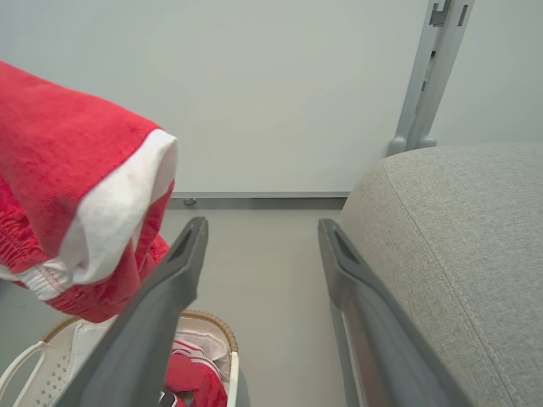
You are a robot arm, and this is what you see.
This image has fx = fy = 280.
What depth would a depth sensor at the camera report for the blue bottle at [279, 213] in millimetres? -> not in frame
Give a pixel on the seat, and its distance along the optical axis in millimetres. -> [484, 237], 263 mm
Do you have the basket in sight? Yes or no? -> yes
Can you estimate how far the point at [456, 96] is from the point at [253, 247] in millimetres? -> 571
